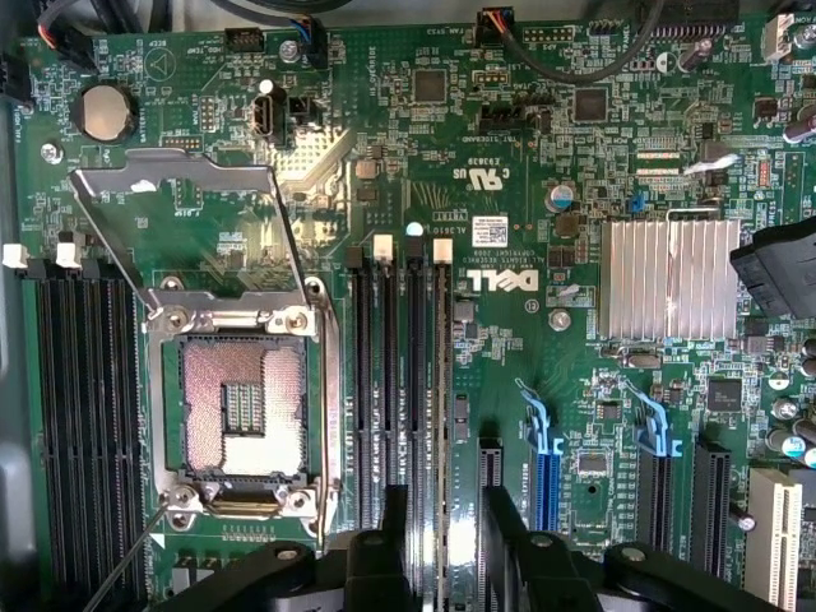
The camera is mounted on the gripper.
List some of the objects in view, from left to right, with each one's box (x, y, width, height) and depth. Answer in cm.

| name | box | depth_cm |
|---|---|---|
| green motherboard | [14, 14, 802, 597] | 18.8 |
| black memory slot | [32, 266, 115, 343] | 19.9 |
| black plastic connector | [48, 22, 50, 52] | 18.1 |
| black plastic connector | [224, 28, 41, 26] | 18.5 |
| black plastic connector | [303, 17, 26, 53] | 17.5 |
| black memory slot | [346, 247, 31, 282] | 18.9 |
| black memory slot | [379, 264, 20, 220] | 18.8 |
| black memory slot | [404, 237, 23, 357] | 19.0 |
| black memory slot | [433, 263, 20, 346] | 18.2 |
| black plastic connector | [474, 6, 41, 41] | 17.3 |
| black memory slot | [477, 439, 27, 173] | 18.9 |
| blue expansion slot | [534, 454, 27, 78] | 18.6 |
| silver heatsink | [599, 221, 141, 119] | 17.5 |
| black memory slot | [638, 450, 35, 103] | 18.6 |
| black memory slot | [690, 440, 41, 139] | 18.3 |
| black plastic connector | [731, 217, 85, 102] | 12.0 |
| white expansion slot | [745, 469, 57, 142] | 17.4 |

